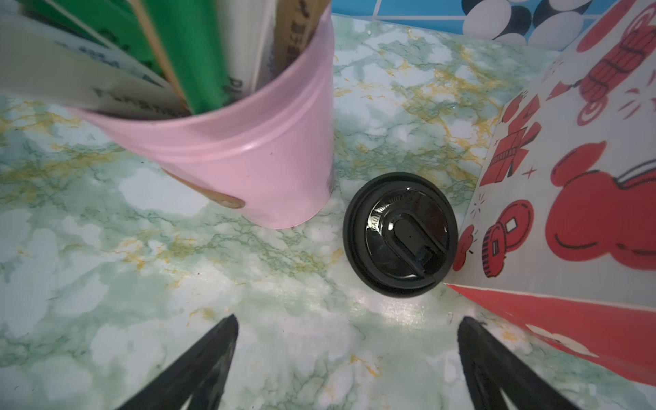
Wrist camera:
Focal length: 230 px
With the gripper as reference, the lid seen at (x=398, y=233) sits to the right.
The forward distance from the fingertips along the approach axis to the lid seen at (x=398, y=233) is 2.9 in.
